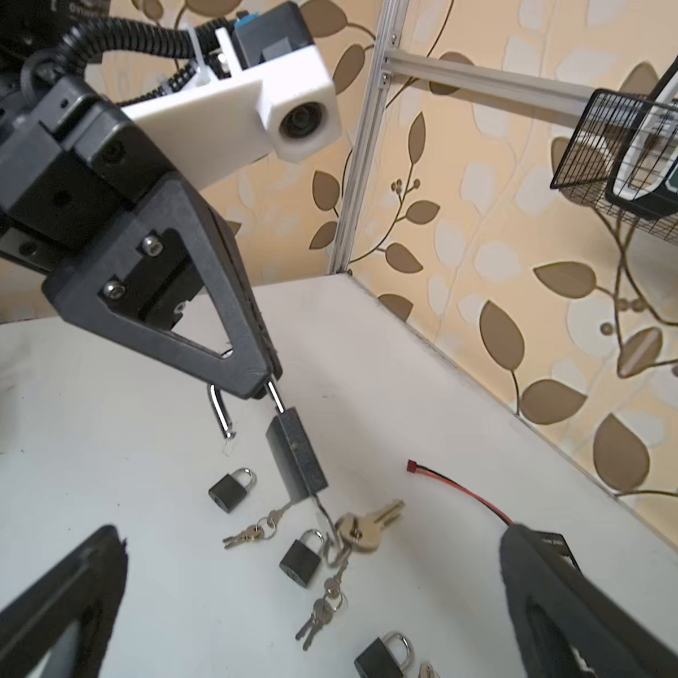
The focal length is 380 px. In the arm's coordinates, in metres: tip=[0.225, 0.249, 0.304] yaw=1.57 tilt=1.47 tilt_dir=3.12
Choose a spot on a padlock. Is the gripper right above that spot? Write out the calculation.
Padlock: pixel (227, 492)
Where the gripper would land: below the image
Error right in the image: about -0.037 m
Error up in the image: about 0.208 m
Image right, in the arm's axes = (cos(yaw), sin(yaw)) = (cos(1.57), sin(1.57)) = (0.001, 1.000)
Image up, in the arm's axes = (-sin(yaw), cos(yaw)) = (-1.000, 0.001)
Move = error right * image right + error up * image up = -0.037 * (0.001, 1.000) + 0.208 * (-1.000, 0.001) = (-0.208, -0.037) m
Goal = tip + move = (0.225, 0.249) + (-0.208, -0.037) = (0.017, 0.212) m
Length of the move = sqrt((-0.208)^2 + (-0.037)^2) = 0.211 m
Lined up (within 0.02 m)? 0.211 >= 0.02, so no
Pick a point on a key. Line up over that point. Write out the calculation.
Key: pixel (253, 533)
Where the gripper would land: below the image
Error right in the image: about -0.003 m
Error up in the image: about 0.171 m
Image right, in the arm's axes = (cos(yaw), sin(yaw)) = (cos(1.57), sin(1.57)) = (0.001, 1.000)
Image up, in the arm's axes = (-sin(yaw), cos(yaw)) = (-1.000, 0.001)
Move = error right * image right + error up * image up = -0.003 * (0.001, 1.000) + 0.171 * (-1.000, 0.001) = (-0.171, -0.003) m
Goal = tip + move = (0.225, 0.249) + (-0.171, -0.003) = (0.054, 0.246) m
Length of the move = sqrt((-0.171)^2 + (-0.003)^2) = 0.171 m
Lined up already (within 0.02 m)? 0.171 >= 0.02, so no
